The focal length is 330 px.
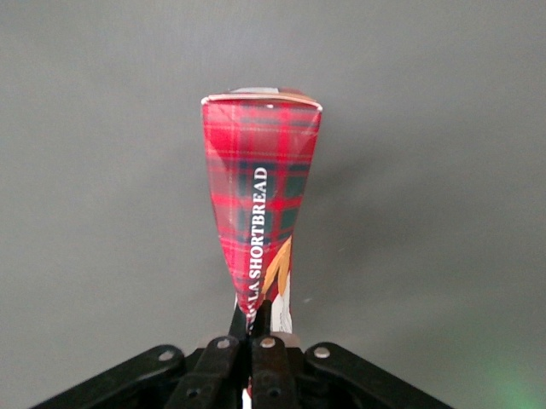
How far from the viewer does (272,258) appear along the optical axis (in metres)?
0.126

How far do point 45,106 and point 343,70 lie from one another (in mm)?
242

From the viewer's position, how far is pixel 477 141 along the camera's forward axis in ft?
0.914

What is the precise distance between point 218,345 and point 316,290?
221 mm

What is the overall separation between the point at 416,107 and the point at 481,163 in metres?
0.078

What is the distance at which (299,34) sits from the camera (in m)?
0.251

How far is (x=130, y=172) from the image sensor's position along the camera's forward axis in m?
0.286

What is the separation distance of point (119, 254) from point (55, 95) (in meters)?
0.146

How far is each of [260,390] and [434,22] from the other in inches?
10.97

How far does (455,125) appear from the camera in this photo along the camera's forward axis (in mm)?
274

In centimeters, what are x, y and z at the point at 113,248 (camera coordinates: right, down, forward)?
(-15.2, 3.7, 30.9)

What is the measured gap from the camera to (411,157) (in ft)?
0.928

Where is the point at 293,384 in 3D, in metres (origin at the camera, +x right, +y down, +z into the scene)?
(0.005, 0.048, 0.089)

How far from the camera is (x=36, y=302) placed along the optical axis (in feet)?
1.077

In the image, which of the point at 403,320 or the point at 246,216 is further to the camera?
the point at 403,320

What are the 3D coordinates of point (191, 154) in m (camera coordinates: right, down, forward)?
(-0.071, -0.046, 0.281)

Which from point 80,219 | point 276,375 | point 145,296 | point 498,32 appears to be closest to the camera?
point 276,375

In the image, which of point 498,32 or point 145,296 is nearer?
point 498,32

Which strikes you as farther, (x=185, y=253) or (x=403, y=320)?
(x=403, y=320)

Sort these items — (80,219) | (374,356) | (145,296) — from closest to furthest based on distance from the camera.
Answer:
(80,219)
(145,296)
(374,356)

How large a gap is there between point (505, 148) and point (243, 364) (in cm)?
28.5

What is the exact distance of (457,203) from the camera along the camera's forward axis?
0.297 m

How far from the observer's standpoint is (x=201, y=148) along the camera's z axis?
0.918ft
